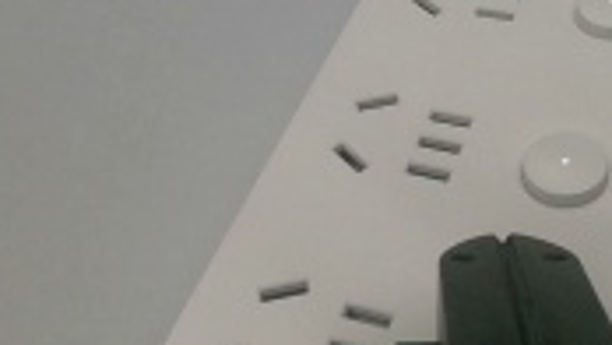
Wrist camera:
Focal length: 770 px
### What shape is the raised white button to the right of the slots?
Round

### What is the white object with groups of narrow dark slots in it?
A power strip

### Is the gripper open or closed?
Closed

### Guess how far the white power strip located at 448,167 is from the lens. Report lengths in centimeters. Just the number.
13.4

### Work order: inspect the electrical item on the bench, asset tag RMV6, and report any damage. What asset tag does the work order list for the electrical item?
RMV6

